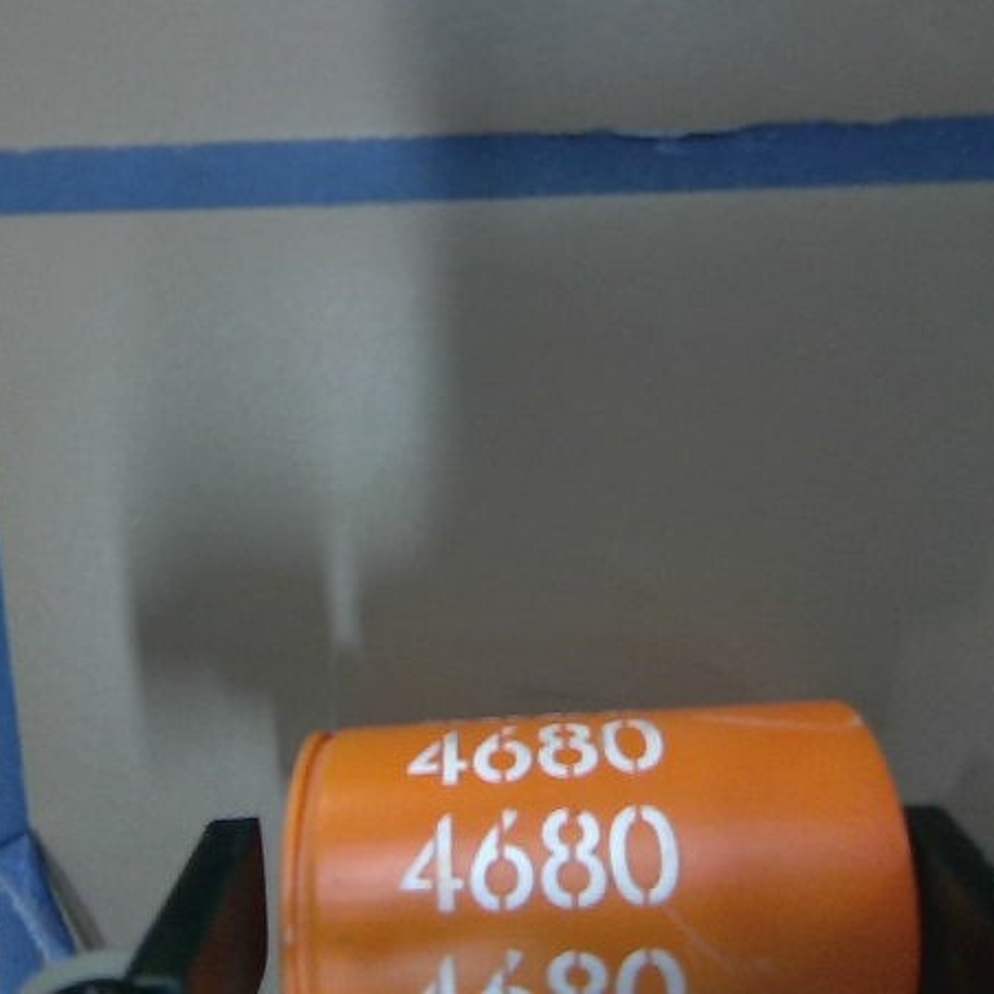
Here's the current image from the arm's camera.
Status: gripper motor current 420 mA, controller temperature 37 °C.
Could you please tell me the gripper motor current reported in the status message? The reported gripper motor current is 420 mA.
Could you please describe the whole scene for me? An orange cylinder with the number 4680 repeated in white stencil-style digits lies on its side at the bottom of the view, with dark gripper fingers on either side of it. Behind it is a plain grey surface with soft shadows. A strip of blue tape runs across the upper part of the surface, and there is more blue along the left edge.
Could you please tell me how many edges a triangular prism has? A triangular prism has nine edges.
From fingertips to the orange cylinder seen at (590, 865), what's the distance? Approx. 36 millimetres.
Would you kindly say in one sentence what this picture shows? It shows a close view of an orange cylinder marked 4680 between dark gripper fingers, over a grey surface marked with blue tape.
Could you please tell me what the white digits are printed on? The orange cylinder.
